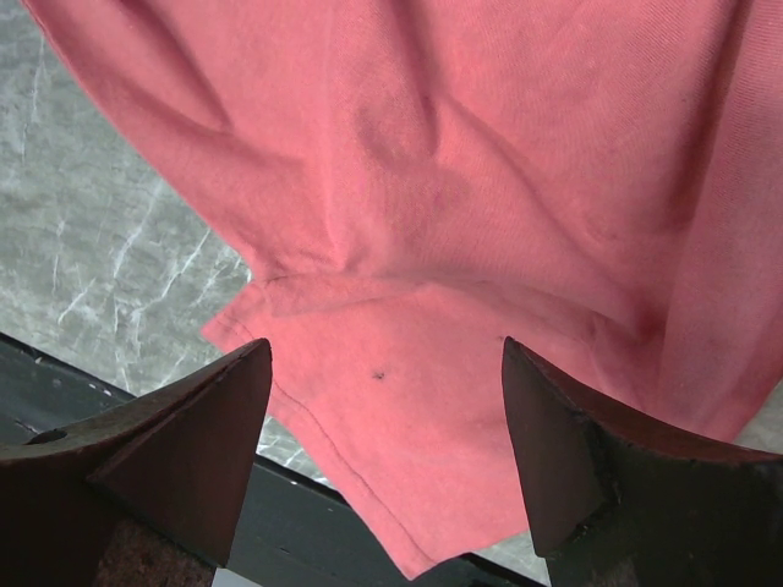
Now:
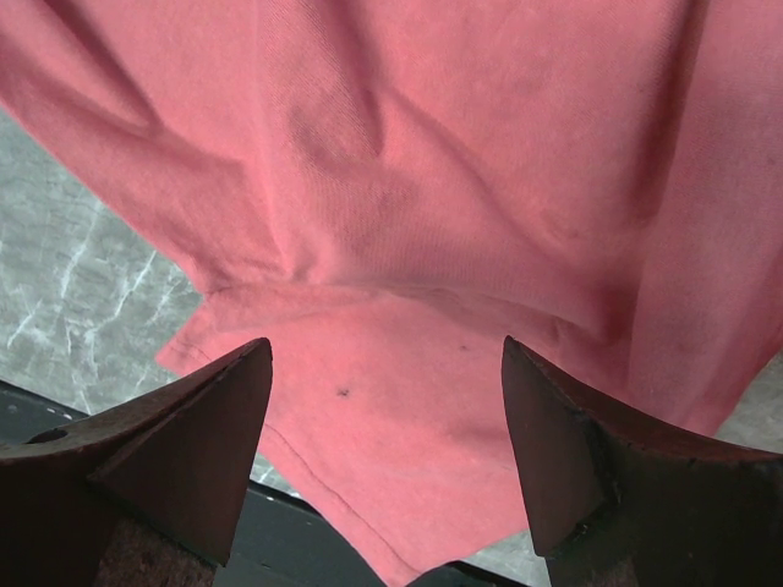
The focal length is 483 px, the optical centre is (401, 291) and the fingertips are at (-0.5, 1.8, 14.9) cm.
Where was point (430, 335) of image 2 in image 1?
[469, 324]
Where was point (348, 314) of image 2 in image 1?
[392, 301]
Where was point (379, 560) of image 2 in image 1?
[396, 547]
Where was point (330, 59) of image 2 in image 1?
[396, 65]
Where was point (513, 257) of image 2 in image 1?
[555, 254]
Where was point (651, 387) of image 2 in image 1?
[682, 381]
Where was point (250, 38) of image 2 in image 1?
[322, 45]
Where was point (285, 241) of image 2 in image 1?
[340, 234]
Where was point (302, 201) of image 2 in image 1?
[362, 194]
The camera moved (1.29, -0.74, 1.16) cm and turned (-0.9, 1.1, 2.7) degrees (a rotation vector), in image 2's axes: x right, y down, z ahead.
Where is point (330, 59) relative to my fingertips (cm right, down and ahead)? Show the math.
In image 1: (396, 65)
Lens distortion: small
With the camera's turn undone = (396, 65) rotated by (0.9, -1.1, -2.7) degrees = (376, 56)
Parallax in x = 376 − 330 = 46 px
Pixels from centre = 376 − 401 = -25 px
Depth = (focal length × move right − pixels from centre × move ahead) / parallax = (483 × 1.29 − (-25) × 1.16) / 46 = (623.07 − (-29)) / 46 = 652.07 / 46 = 14.2 cm
Right of the camera = (x − centre x) × depth / focal length = (330 − 401) × 14.2 / 483 = -2.1 cm
Down from the camera = (y − centre y) × depth / focal length = (59 − 291) × 14.2 / 483 = -6.8 cm
From the fingertips = (right, down, depth) − fingertips = (-2.1, -6.8, 14.2) − (-0.5, 1.8, 14.9) = (-1.6, -8.6, -0.7) cm
Would closing now pinch that exact spot? no
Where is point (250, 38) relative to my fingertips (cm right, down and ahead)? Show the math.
In image 1: (322, 45)
Lens distortion: small
With the camera's turn undone = (322, 45) rotated by (0.9, -1.1, -2.7) degrees = (300, 39)
Parallax in x = 300 − 250 = 50 px
Pixels from centre = 300 − 401 = -101 px
Depth = (focal length × move right − pixels from centre × move ahead) / parallax = (483 × 1.29 − (-101) × 1.16) / 50 = (623.07 − (-117.16)) / 50 = 740.23 / 50 = 14.8 cm
Right of the camera = (x − centre x) × depth / focal length = (250 − 401) × 14.8 / 483 = -4.6 cm
Down from the camera = (y − centre y) × depth / focal length = (38 − 291) × 14.8 / 483 = -7.8 cm
From the fingertips = (right, down, depth) − fingertips = (-4.6, -7.8, 14.8) − (-0.5, 1.8, 14.9) = (-4.1, -9.6, -0.1) cm
Would closing now pinch that exact spot? no
